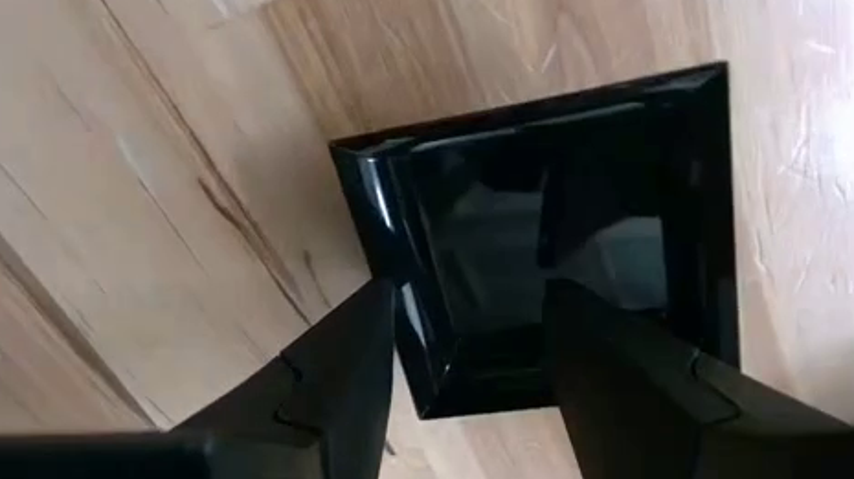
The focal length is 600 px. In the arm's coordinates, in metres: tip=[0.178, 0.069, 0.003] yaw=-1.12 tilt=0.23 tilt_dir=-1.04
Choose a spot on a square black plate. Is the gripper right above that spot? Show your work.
Square black plate: at (559, 235)
Going straight down, the gripper lands at: (455, 272)
Offset right in the image ≈ 0.021 m
Offset up in the image ≈ 0.007 m
Image right, in the arm's axes = (cos(yaw), sin(yaw)) = (cos(-1.12), sin(-1.12)) = (0.436, -0.900)
Image up, in the arm's axes = (-sin(yaw), cos(yaw)) = (0.900, 0.436)
Move = offset right · image right + offset up · image up = 0.021 · (0.436, -0.900) + 0.007 · (0.900, 0.436) = (0.015, -0.016) m
New position = tip + move = (0.178, 0.069) + (0.015, -0.016) = (0.193, 0.053) m
Length of the move = √(0.015² + (-0.016)²) = 0.022 m
Lined up (within 0.02 m)? 0.022 ≥ 0.02, so no
